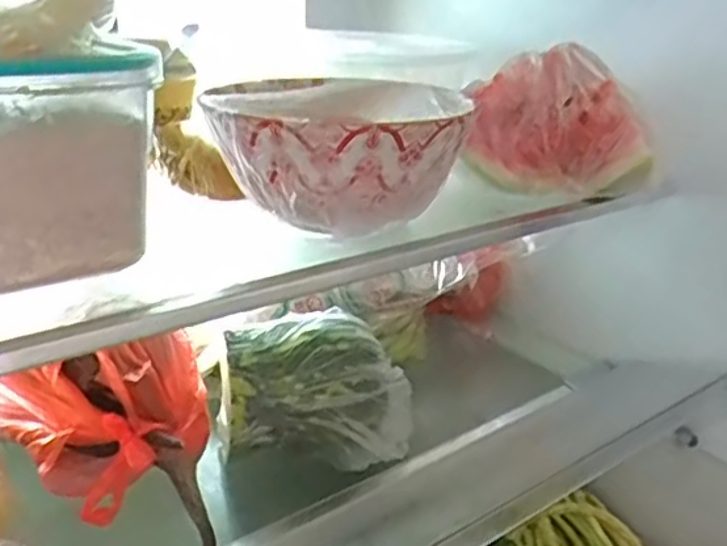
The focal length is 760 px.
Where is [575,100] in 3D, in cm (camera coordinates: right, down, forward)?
(13.8, -11.2, 49.4)

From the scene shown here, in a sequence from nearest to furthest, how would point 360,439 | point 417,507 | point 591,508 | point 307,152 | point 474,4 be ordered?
point 307,152, point 417,507, point 360,439, point 591,508, point 474,4

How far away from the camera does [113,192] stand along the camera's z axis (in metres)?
0.36

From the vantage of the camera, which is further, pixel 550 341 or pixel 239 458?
pixel 550 341

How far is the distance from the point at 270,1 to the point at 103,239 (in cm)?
46.6

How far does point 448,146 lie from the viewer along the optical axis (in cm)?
42.0

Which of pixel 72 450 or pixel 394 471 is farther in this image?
pixel 394 471

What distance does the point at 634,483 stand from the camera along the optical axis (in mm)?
666

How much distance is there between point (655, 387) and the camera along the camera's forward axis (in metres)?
0.66

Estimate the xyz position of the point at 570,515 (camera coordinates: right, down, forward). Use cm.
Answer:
(18.1, 21.2, 66.4)

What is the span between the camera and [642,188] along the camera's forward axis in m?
0.52

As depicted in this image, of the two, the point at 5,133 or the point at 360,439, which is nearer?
the point at 5,133

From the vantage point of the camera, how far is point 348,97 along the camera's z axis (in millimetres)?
487

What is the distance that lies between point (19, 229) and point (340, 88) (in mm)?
237

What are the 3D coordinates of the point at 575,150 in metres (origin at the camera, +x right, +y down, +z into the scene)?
(0.142, -0.082, 0.509)

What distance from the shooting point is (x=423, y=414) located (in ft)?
2.37

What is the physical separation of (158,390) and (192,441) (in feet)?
0.12

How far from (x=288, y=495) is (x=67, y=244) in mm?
242

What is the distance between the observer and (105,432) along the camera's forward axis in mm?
441

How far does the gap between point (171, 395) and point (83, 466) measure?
0.216 ft

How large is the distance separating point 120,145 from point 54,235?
0.170 feet

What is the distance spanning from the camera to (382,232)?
43.8 cm

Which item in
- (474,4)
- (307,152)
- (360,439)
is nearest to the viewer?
(307,152)
